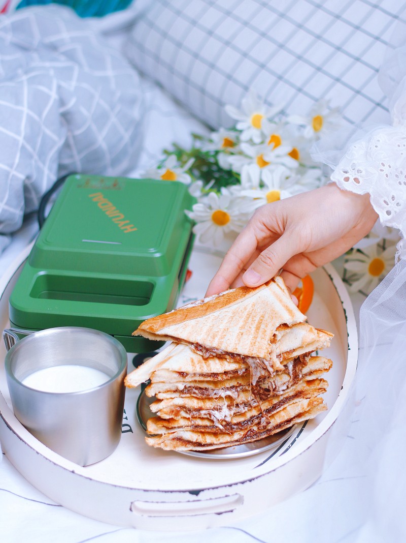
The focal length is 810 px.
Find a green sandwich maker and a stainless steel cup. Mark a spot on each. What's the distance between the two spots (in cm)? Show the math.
Green sandwich maker: at (106, 258), depth ≈ 69.5 cm
Stainless steel cup: at (70, 411), depth ≈ 56.8 cm
Difference in the image plane ≈ 11.0 cm
Depth difference = 69.5 − 56.8 = 12.7 cm
Total distance = √(difference in the image plane² + depth difference²) = √(11.0² + 12.7²) = 16.8 cm
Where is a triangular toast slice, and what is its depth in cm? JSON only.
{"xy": [229, 321], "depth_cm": 61.5}
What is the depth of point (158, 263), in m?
0.694
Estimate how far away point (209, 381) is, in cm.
60.2
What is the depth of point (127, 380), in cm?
58.0
